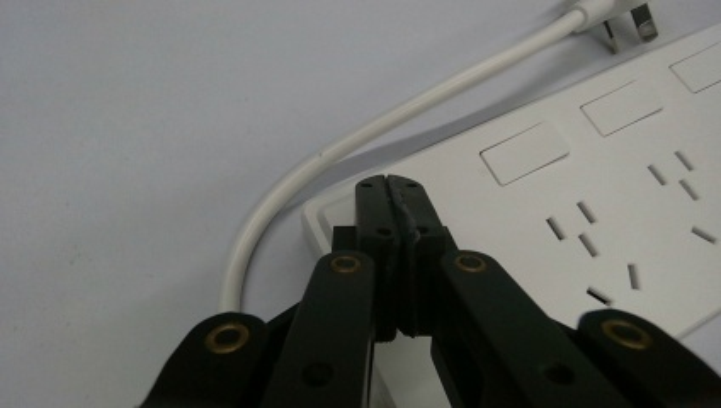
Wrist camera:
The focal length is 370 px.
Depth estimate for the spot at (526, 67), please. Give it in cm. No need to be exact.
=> Close to 17 cm.
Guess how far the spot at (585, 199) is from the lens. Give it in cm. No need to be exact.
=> About 12 cm from the camera.
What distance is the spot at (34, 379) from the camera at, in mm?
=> About 117 mm.
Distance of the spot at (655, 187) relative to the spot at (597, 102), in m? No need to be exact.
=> Around 0.04 m, point to point.
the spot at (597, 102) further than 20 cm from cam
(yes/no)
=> No.
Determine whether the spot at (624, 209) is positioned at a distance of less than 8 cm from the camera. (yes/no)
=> No.
